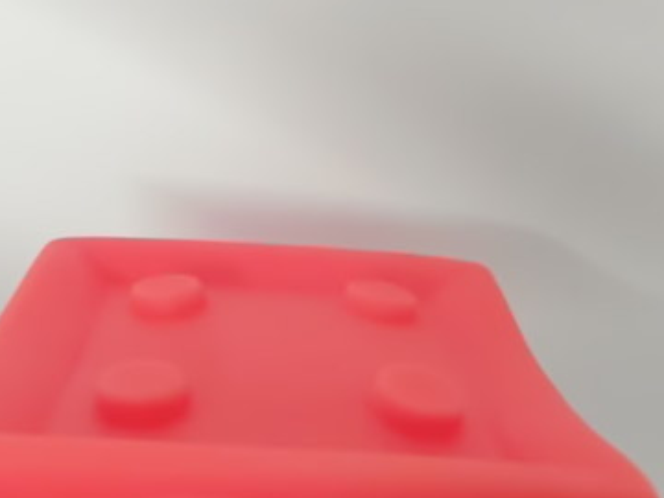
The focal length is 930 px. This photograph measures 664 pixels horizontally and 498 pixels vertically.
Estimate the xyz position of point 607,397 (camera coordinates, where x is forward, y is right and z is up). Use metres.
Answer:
(0.162, 0.046, -0.025)

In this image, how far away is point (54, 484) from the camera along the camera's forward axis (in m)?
0.07

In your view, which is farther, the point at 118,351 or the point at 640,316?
the point at 640,316

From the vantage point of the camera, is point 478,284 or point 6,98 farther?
point 6,98

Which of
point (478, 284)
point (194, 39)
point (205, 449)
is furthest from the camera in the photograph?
point (194, 39)

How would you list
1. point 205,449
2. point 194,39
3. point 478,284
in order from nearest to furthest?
point 205,449 → point 478,284 → point 194,39

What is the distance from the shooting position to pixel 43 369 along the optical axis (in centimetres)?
7.8

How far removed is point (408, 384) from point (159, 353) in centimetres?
2.3

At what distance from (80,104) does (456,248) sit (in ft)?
0.21

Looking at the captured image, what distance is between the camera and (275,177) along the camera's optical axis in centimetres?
14.9

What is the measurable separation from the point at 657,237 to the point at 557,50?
1.37 inches

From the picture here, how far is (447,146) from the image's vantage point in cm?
14.9

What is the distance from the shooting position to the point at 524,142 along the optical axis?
149mm

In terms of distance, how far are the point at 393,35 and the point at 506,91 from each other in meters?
0.02

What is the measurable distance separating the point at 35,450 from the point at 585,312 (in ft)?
0.36

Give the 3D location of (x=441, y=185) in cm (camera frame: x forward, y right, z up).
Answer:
(15.0, 1.7, 1.0)

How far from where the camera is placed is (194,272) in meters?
0.10

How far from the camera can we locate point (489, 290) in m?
0.11

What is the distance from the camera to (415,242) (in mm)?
153

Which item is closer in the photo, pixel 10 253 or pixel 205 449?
pixel 205 449

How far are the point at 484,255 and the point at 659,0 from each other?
1.82 inches

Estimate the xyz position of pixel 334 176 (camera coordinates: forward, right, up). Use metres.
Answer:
(0.149, 0.000, 0.012)

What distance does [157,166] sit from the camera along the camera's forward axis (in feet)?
0.48
